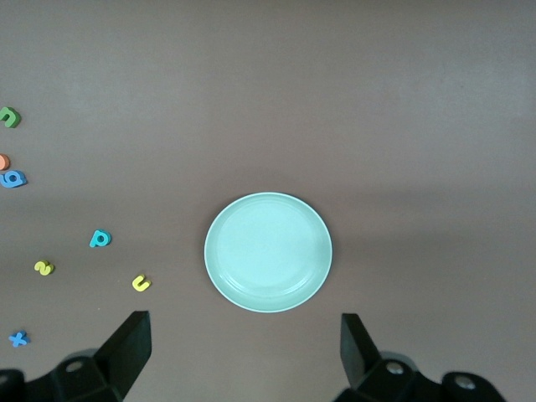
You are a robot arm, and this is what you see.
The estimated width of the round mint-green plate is 198 mm.
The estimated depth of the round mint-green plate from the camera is 520 mm.
